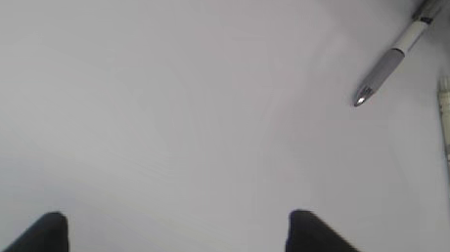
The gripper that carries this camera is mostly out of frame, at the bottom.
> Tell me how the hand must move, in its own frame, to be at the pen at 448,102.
Right 203 millimetres / down 44 millimetres / forward 242 millimetres
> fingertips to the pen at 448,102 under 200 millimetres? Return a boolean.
False
